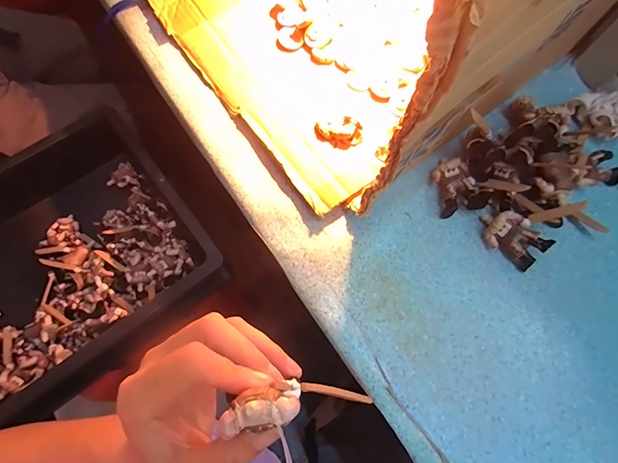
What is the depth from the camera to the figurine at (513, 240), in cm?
31.5
